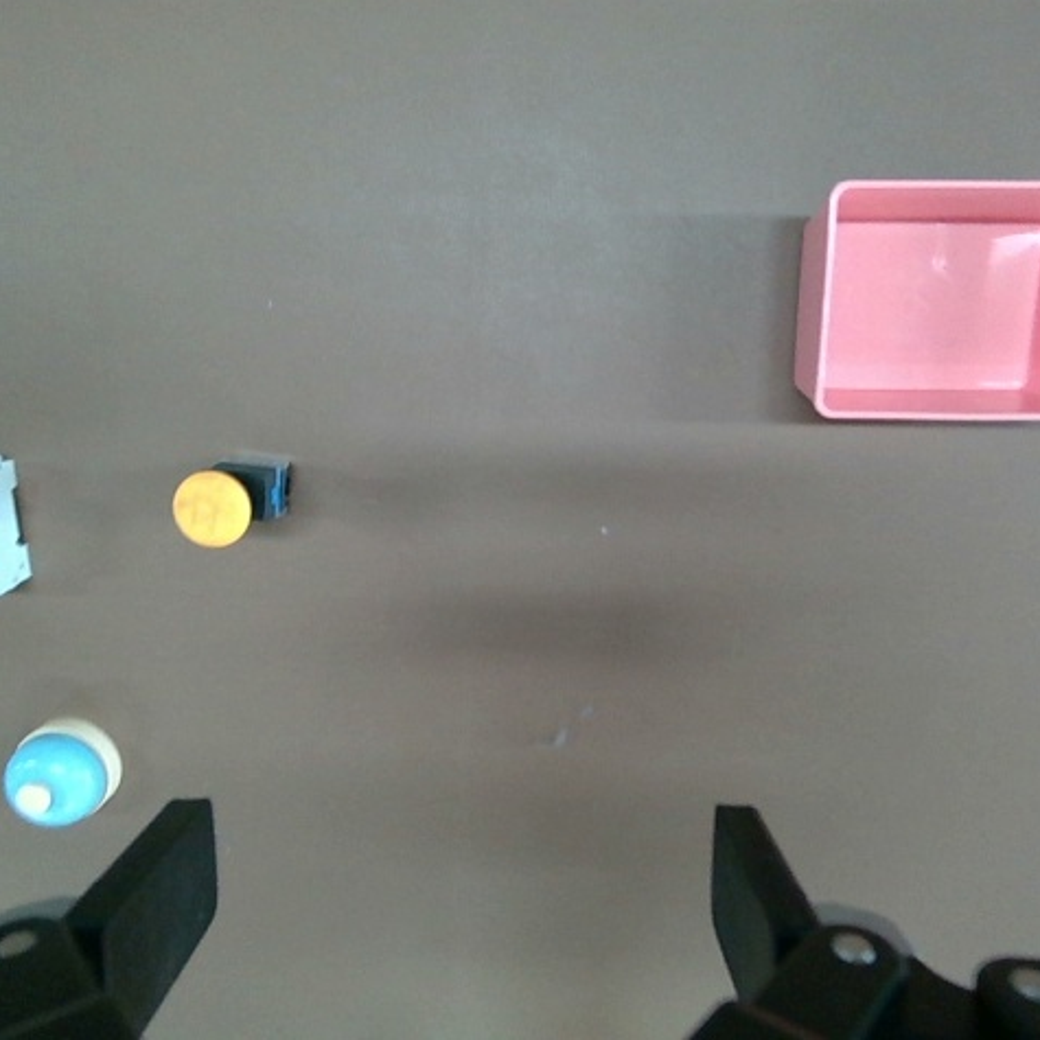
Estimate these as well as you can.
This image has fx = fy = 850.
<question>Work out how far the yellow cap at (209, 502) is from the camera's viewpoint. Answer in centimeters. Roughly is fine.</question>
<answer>42</answer>
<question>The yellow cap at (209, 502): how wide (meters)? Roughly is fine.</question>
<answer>0.04</answer>
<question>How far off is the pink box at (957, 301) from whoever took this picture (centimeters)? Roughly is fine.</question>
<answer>46</answer>
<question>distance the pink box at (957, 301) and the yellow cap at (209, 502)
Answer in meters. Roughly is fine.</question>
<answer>0.41</answer>
